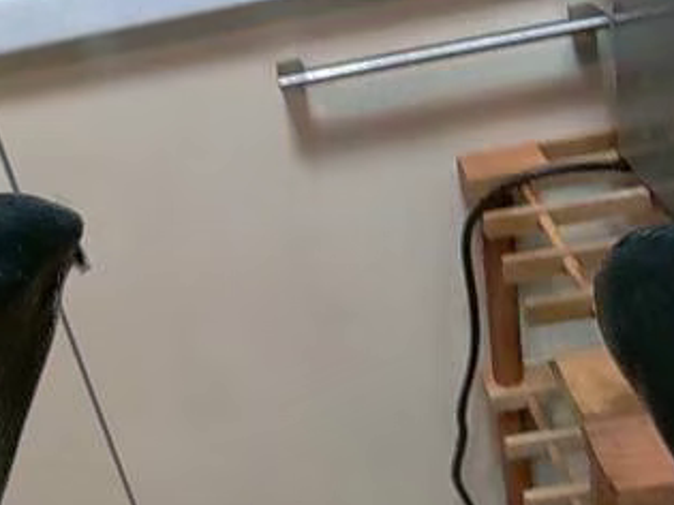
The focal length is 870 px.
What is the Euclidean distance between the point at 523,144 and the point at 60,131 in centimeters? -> About 29.8 centimeters
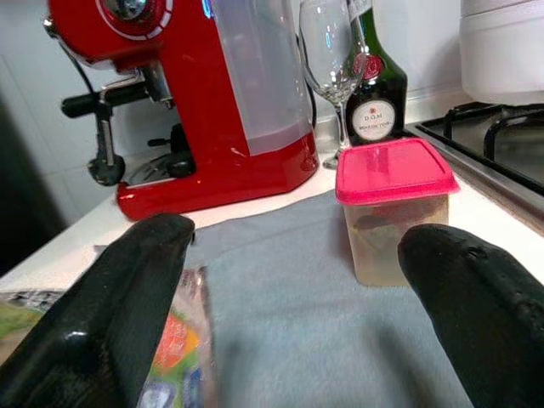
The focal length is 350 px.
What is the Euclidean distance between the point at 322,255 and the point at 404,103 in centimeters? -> About 31.9 centimeters
